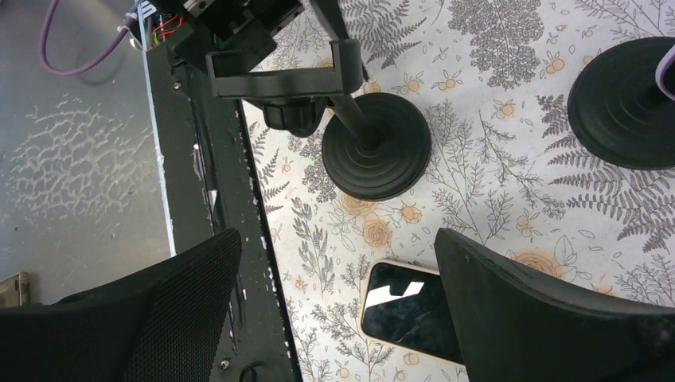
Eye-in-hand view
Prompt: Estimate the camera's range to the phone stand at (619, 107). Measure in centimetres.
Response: Looks like 27.9 cm.

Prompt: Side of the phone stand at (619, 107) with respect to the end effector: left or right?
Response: From what I can see, right.

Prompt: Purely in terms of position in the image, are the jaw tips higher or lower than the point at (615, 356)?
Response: In the image, the jaw tips appear higher than the point at (615, 356).

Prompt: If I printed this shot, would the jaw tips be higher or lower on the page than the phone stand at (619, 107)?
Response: In the shot, the jaw tips appear lower than the phone stand at (619, 107).

